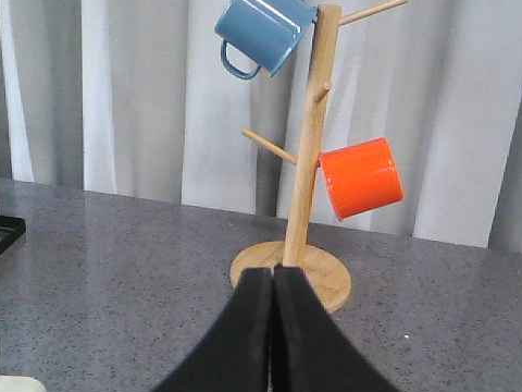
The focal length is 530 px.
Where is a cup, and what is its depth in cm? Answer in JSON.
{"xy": [265, 21], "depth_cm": 46.2}
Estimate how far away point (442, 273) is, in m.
0.627
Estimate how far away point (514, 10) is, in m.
0.577
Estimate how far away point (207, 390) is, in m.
0.069
